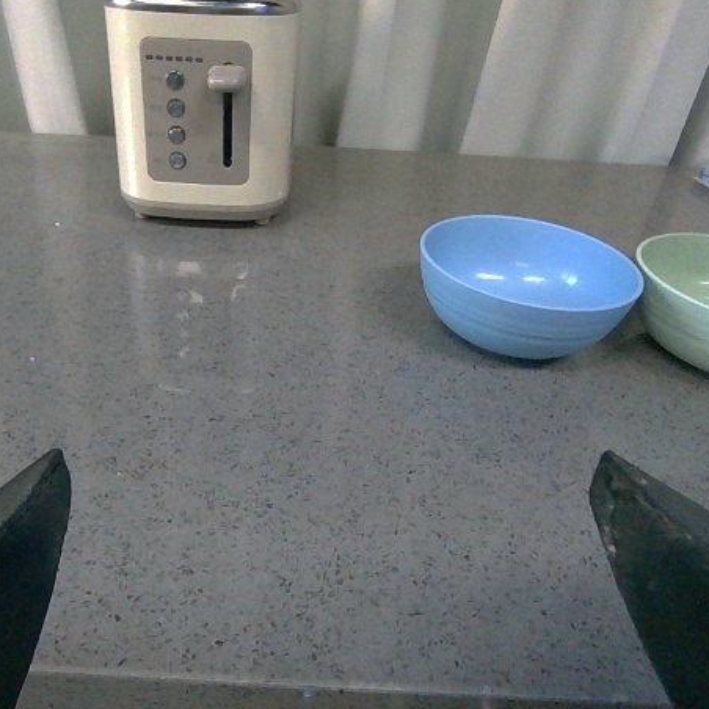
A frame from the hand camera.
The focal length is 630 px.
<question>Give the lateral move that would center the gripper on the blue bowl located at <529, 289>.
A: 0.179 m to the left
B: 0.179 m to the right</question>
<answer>B: 0.179 m to the right</answer>
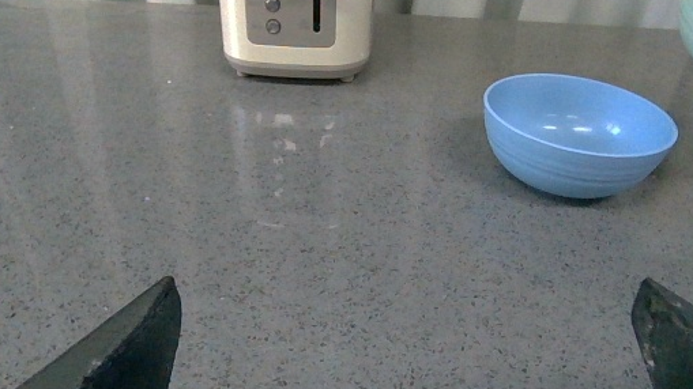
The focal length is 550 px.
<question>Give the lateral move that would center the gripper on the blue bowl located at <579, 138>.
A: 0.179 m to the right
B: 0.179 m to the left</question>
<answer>A: 0.179 m to the right</answer>
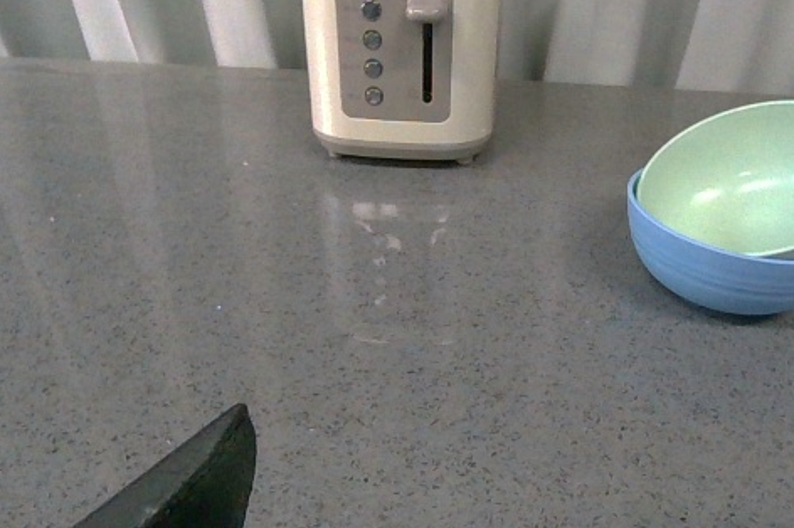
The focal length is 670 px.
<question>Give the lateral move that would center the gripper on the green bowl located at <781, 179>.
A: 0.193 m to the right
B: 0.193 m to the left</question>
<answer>A: 0.193 m to the right</answer>
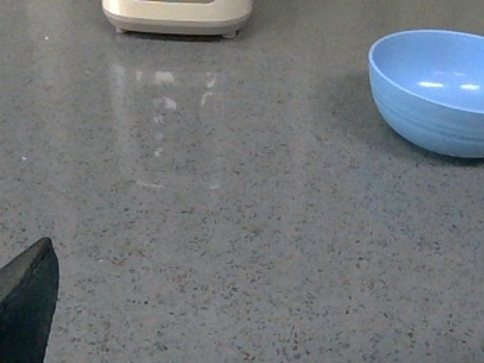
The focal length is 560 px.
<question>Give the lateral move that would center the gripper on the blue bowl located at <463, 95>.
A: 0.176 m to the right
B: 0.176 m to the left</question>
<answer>A: 0.176 m to the right</answer>
